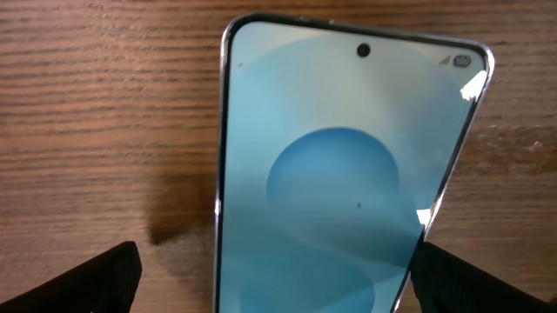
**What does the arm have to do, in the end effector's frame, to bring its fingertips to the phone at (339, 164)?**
right: 2.0 centimeters; up: 3.1 centimeters; forward: 0.9 centimeters

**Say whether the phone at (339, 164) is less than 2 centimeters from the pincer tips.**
no

